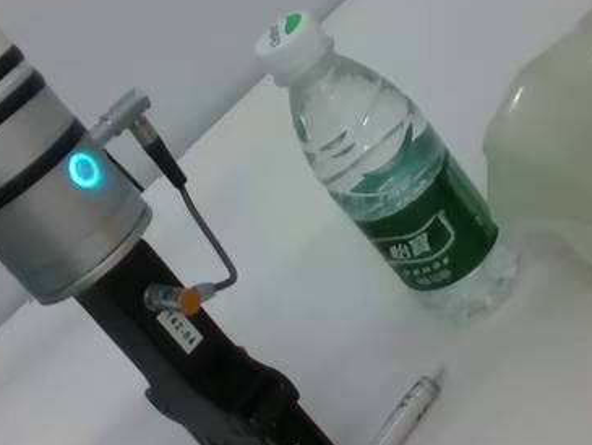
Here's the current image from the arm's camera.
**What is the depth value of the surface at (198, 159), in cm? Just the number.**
86.1

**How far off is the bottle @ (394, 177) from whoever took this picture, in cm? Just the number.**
45.4

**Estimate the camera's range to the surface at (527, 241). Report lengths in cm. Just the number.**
51.9

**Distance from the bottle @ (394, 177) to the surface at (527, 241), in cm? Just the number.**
10.5

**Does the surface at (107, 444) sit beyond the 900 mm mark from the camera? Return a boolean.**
false

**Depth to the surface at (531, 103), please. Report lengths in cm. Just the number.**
51.5

